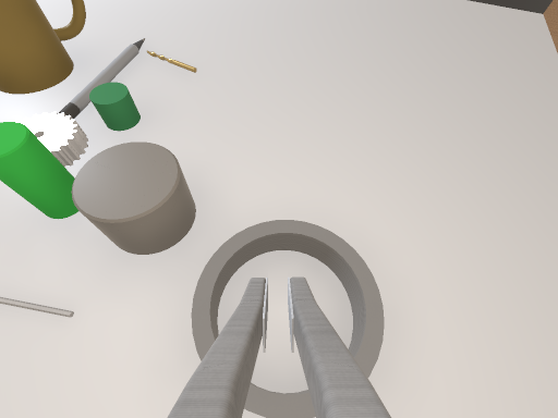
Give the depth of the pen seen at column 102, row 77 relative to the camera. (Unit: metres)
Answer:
0.250 m
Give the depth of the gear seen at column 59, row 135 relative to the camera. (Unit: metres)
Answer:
0.200 m
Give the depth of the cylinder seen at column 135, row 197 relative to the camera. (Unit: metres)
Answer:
0.142 m
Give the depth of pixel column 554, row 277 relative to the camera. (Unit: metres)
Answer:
0.173 m
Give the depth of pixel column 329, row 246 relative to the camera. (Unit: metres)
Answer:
0.152 m
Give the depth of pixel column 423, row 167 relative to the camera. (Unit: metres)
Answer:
0.218 m
